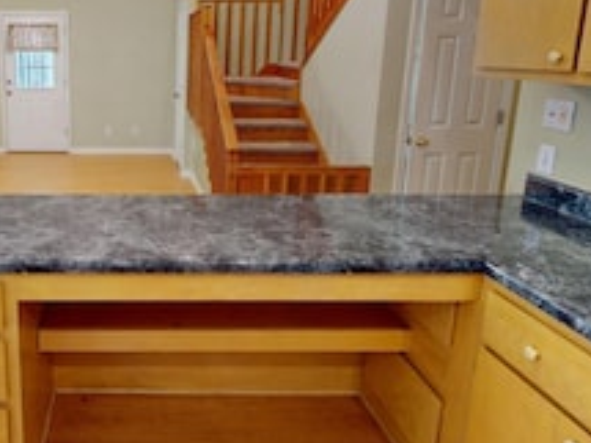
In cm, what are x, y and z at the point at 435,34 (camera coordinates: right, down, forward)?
(73, -111, 333)

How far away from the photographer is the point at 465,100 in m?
3.59

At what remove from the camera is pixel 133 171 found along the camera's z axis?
589 cm

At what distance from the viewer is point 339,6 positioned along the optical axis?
3.75 meters

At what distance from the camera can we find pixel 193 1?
546 cm

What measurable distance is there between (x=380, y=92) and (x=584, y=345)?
215 cm

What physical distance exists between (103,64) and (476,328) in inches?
230

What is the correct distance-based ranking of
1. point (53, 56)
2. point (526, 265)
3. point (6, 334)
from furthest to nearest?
point (53, 56), point (526, 265), point (6, 334)

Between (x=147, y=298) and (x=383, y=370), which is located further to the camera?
(x=383, y=370)

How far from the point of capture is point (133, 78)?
6.44 meters

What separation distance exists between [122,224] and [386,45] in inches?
85.2

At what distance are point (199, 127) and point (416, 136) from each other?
2.07m

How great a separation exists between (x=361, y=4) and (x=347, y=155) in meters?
0.99

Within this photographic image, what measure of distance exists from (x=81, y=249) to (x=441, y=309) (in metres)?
1.13

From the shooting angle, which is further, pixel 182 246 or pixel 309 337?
pixel 309 337

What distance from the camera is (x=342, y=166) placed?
12.2ft

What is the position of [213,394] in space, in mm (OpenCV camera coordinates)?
(-401, 715, 2362)

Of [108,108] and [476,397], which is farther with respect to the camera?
[108,108]

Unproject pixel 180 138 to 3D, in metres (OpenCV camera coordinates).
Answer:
(-1.44, -1.00, 6.15)

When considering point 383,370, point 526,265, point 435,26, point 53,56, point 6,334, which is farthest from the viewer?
point 53,56

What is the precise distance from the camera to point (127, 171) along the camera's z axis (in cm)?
586

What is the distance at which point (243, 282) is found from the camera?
1526 millimetres

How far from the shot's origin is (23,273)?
1332 mm
